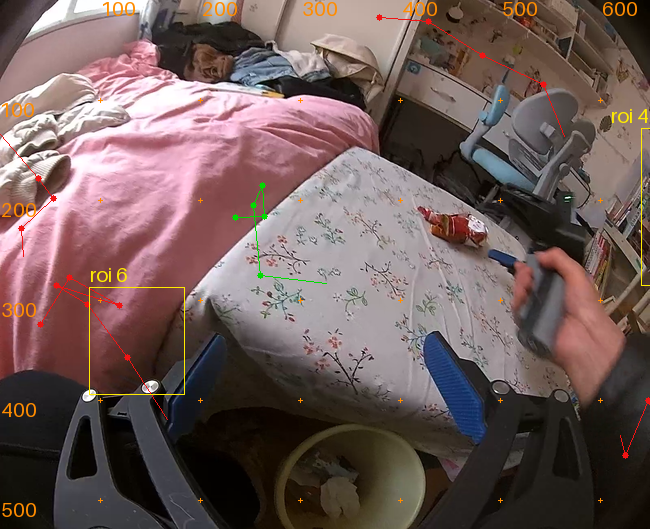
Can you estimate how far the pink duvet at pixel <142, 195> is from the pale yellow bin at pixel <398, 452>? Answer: 0.483 metres
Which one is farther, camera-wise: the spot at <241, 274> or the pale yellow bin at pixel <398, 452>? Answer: the pale yellow bin at pixel <398, 452>
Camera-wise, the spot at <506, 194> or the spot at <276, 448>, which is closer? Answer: the spot at <506, 194>
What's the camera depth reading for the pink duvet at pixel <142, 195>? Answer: 0.201 metres
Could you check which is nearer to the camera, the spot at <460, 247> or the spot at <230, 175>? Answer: the spot at <230, 175>
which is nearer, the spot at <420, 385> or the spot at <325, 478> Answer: the spot at <420, 385>
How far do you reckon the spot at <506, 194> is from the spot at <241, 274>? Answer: 0.297 metres
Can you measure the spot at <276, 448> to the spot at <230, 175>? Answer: 0.453 metres
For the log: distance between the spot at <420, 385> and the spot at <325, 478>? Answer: 0.363 metres
